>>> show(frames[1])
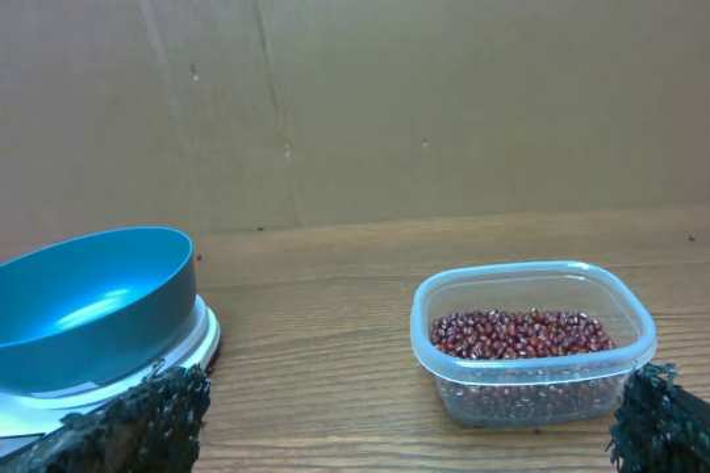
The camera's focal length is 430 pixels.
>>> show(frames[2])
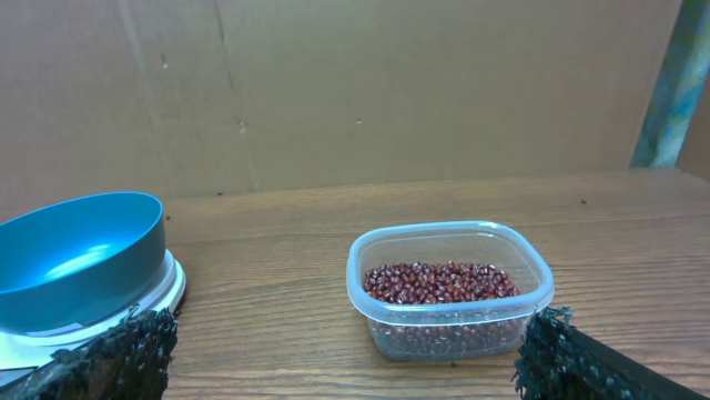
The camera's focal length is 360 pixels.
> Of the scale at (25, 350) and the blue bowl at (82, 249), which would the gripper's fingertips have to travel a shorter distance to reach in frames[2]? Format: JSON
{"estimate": "scale"}
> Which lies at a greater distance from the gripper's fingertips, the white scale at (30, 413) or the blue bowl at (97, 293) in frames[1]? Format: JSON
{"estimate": "blue bowl"}
